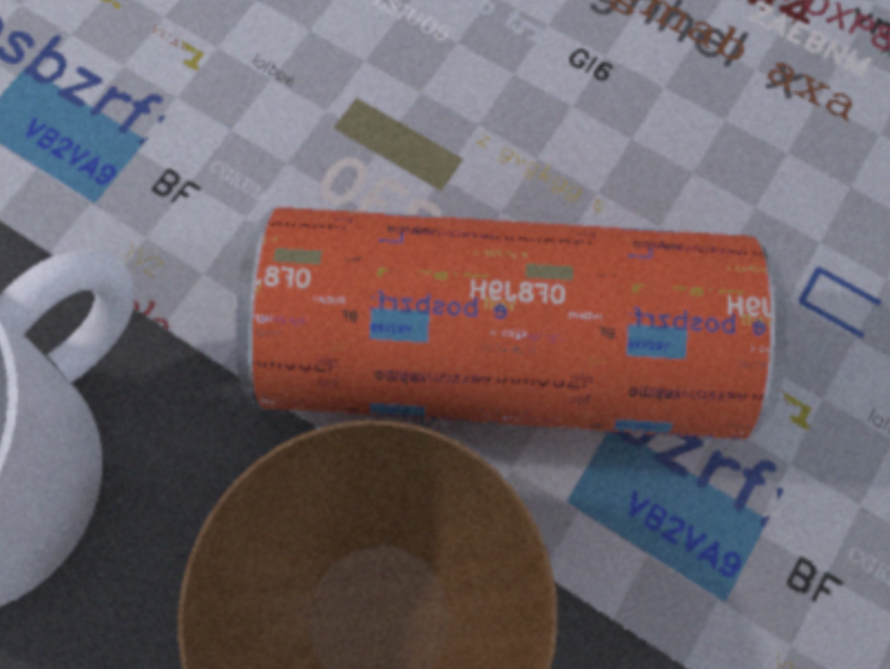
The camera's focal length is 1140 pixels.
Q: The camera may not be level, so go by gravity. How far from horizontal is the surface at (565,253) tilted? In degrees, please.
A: 25 deg
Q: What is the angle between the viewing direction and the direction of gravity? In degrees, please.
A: 17 deg
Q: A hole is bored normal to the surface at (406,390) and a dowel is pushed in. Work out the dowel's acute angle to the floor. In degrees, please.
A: 27 deg
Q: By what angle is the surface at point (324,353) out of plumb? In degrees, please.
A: 50 deg
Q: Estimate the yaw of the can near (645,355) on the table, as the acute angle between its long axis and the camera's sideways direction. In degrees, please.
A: 4 deg
